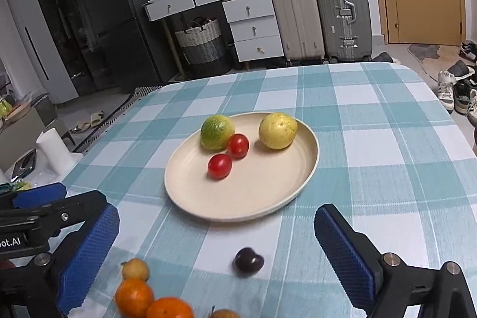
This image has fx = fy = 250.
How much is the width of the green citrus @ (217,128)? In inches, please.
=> approximately 2 in
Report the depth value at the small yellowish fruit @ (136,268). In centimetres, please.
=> approximately 22 cm
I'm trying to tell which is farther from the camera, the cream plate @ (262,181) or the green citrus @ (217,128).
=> the green citrus
